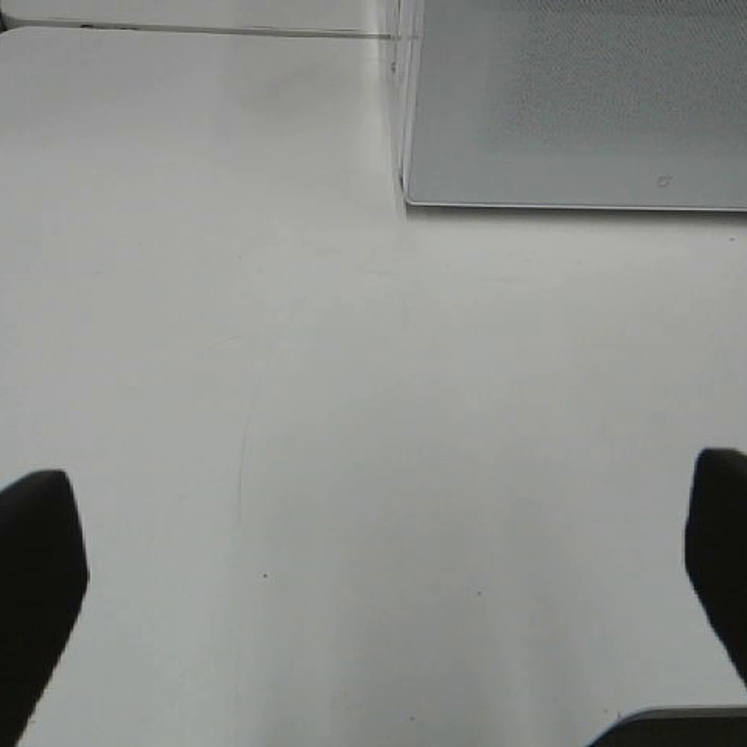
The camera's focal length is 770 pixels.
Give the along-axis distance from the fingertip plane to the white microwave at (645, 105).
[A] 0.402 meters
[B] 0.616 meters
[A] 0.402 meters

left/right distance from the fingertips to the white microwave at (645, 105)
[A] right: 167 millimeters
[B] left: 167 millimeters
[A] right: 167 millimeters

